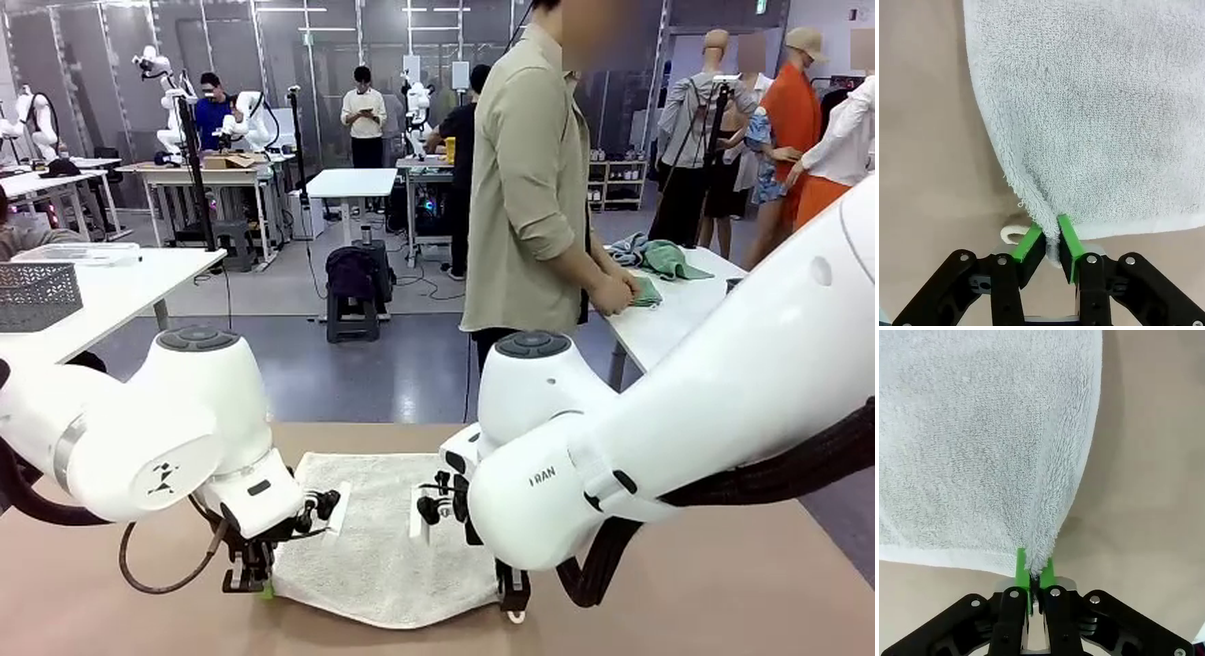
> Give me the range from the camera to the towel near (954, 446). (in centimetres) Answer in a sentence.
It's 14.6 cm away.
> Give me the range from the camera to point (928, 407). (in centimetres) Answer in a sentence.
It's 13.8 cm away.
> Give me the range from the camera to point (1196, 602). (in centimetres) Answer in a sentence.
It's 19.3 cm away.
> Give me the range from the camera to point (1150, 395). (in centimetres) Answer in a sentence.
It's 13.5 cm away.
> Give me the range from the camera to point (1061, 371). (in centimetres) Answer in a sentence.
It's 12.4 cm away.
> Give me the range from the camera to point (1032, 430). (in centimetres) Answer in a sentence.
It's 13.9 cm away.
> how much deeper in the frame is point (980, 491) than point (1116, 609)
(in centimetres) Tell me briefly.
Just about 6.1 cm.
